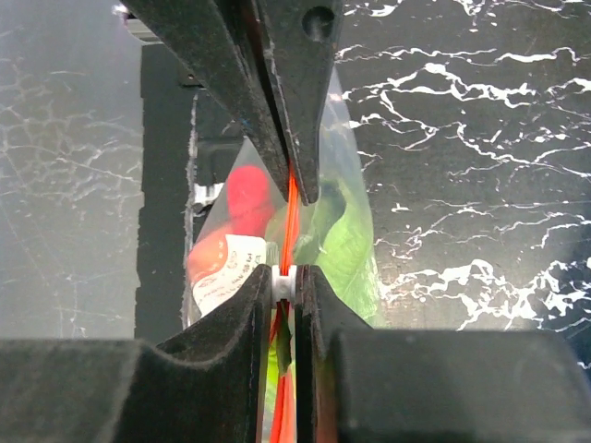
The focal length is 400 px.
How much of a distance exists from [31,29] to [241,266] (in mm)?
467

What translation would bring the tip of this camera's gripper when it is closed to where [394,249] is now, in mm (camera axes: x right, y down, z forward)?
(101, 9, 240)

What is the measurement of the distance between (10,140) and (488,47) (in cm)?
53.0

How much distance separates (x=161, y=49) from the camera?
17.77 inches

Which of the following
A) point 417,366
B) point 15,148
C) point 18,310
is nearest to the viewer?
point 417,366

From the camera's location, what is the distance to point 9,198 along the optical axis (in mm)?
431

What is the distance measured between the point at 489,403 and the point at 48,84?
542 millimetres

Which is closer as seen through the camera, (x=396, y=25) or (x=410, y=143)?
(x=410, y=143)

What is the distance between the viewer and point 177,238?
0.406m

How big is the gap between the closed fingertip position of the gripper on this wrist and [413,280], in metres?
0.264

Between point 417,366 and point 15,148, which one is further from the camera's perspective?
point 15,148

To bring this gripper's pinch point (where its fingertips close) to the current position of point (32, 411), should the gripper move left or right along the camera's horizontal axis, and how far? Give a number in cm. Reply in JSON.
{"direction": "left", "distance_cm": 1.6}

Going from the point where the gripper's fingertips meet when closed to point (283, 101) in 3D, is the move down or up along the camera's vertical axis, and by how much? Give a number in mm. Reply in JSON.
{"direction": "up", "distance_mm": 54}

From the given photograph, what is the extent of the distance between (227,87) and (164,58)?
38.6cm

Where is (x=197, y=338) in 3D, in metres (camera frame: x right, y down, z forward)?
(-0.020, 0.023, 0.080)

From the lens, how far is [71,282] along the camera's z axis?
16.03 inches

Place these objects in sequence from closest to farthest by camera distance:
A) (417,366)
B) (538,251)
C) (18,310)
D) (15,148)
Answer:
(417,366), (538,251), (18,310), (15,148)

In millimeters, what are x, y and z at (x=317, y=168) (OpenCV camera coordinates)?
(8, -19, 146)

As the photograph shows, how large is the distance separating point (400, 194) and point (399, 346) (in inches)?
15.01

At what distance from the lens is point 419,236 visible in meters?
0.390

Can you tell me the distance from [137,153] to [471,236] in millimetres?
354

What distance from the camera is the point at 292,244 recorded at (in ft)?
0.474

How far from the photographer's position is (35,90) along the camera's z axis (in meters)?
0.454

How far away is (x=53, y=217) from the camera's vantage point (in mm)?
423

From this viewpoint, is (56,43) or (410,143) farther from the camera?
(56,43)

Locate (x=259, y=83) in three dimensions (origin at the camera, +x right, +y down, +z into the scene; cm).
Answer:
(-1.0, -3.9, 11.5)

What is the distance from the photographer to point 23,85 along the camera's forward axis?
457 millimetres
